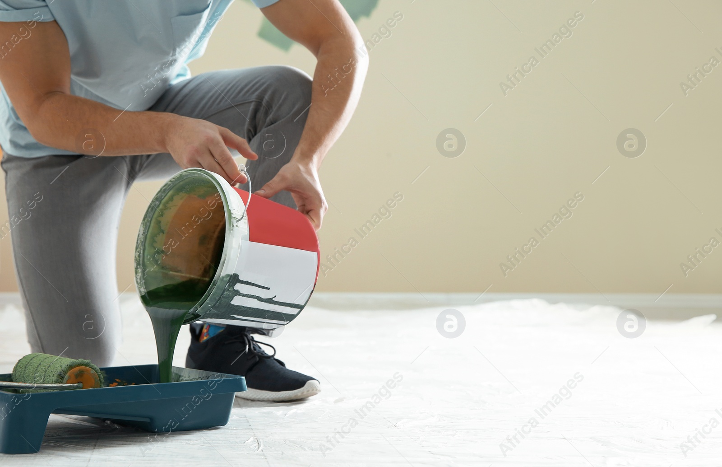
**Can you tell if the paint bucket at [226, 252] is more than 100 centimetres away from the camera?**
yes

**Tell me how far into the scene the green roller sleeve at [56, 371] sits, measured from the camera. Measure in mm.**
approx. 1455 millimetres

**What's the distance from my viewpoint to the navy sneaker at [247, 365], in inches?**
approx. 71.4 inches

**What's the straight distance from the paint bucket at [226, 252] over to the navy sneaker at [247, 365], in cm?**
approx. 41.7 centimetres

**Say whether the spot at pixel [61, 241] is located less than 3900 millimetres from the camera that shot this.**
yes

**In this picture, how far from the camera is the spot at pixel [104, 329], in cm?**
approx. 201.3 centimetres

